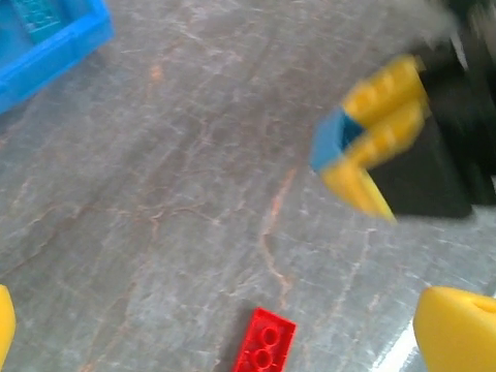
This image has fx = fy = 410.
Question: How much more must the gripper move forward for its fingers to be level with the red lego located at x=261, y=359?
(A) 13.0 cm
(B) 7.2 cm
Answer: (A)

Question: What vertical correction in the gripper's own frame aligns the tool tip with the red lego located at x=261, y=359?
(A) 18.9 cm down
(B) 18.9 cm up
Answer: (A)

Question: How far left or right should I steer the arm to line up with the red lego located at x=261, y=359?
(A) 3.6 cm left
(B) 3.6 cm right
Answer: (B)

